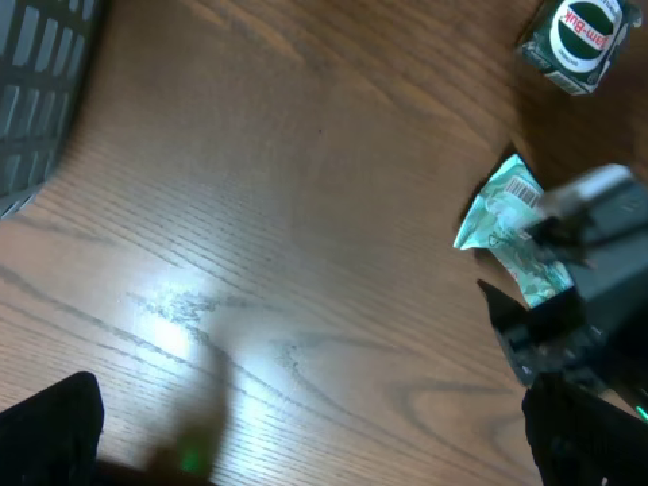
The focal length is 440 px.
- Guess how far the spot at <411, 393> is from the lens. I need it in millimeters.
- Maybe 396 mm.
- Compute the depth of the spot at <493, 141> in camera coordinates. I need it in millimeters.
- I'd say 352 mm.
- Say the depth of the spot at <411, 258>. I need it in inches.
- Estimated at 14.5 in.
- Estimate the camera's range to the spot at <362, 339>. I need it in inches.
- Somewhere near 14.9 in.
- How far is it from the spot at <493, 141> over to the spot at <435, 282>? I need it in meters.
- 0.124 m
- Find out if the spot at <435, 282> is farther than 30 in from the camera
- Nope
